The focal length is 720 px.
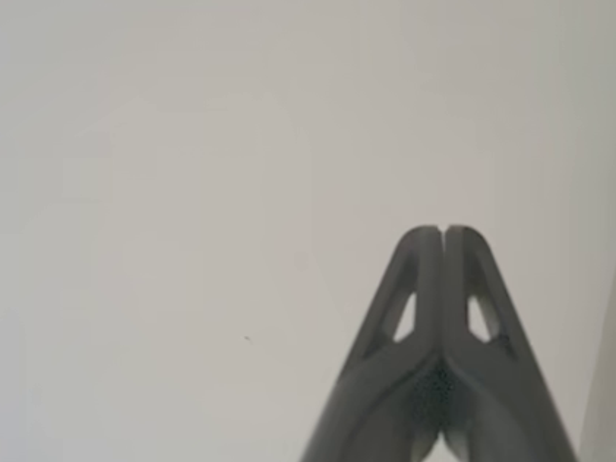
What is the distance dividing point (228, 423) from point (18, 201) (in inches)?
13.44

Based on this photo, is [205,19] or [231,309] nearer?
[205,19]

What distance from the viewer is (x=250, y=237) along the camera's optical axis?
0.728 metres

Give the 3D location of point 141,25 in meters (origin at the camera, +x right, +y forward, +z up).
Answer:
(-0.135, 0.609, 0.169)

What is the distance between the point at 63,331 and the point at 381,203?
0.363 meters

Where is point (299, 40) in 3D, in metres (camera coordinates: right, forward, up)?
(-0.008, 0.603, 0.159)

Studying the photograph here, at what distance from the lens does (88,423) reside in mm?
908

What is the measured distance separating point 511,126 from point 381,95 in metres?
0.122

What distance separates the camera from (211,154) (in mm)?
676

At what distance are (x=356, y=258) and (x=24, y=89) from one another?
0.334 metres

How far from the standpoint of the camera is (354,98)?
0.631 meters

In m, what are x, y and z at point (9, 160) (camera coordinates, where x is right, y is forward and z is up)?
(-0.264, 0.703, 0.066)

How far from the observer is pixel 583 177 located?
65.8 centimetres

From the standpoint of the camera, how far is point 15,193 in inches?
28.52

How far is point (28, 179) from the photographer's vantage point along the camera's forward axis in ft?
2.337

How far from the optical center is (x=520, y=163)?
0.654 meters

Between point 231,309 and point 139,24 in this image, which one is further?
point 231,309

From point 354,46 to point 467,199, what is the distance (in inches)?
7.45

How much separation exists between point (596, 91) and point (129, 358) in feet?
1.820

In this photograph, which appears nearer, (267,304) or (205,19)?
(205,19)

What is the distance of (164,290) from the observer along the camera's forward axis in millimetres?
777
